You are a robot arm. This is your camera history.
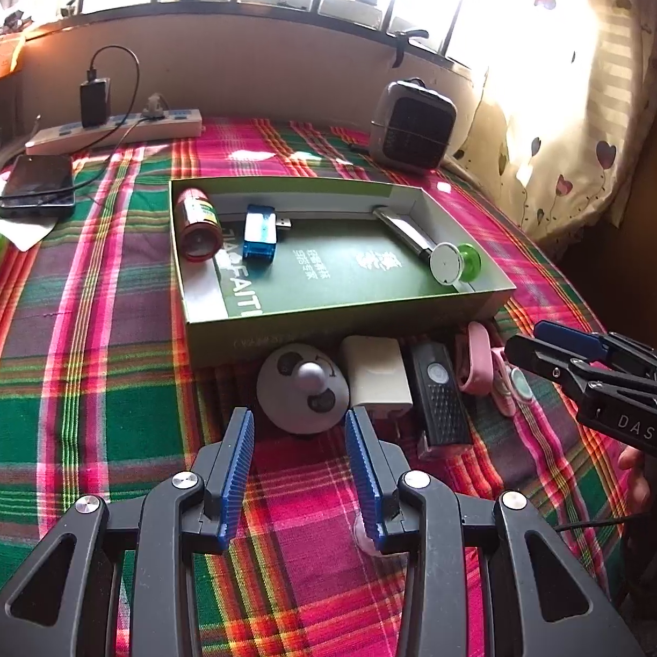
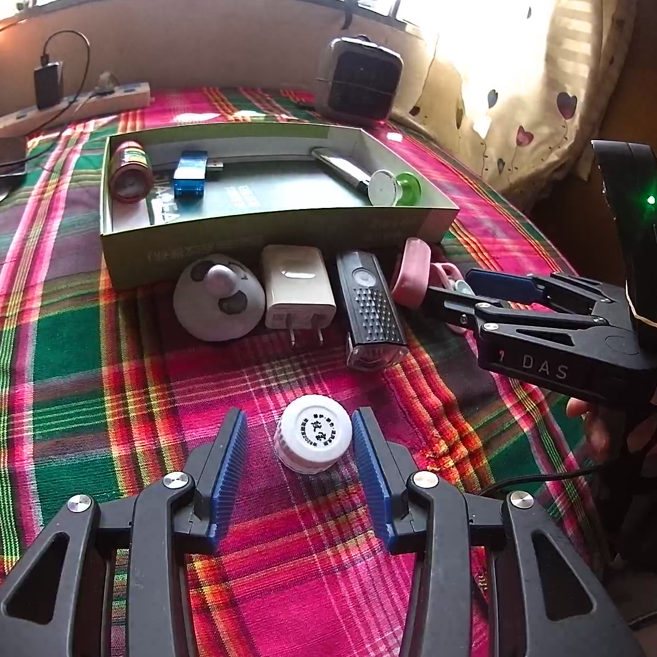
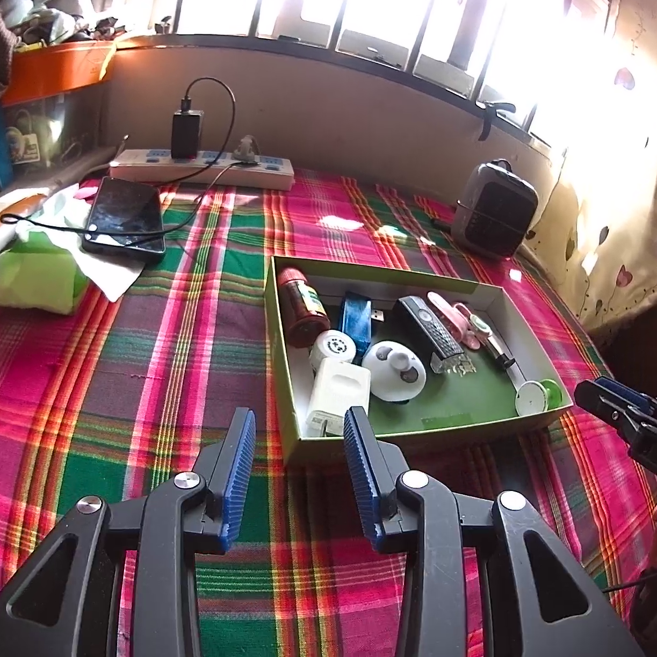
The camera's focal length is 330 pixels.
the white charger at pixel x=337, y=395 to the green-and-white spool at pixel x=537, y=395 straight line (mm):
169
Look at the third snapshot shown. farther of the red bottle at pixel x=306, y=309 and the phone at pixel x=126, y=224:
phone
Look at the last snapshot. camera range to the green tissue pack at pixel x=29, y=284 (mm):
174
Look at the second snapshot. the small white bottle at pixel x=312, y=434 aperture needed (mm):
26
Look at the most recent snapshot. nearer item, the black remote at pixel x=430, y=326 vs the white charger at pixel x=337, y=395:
white charger
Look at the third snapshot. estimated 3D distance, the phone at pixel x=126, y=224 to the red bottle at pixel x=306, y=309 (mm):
188
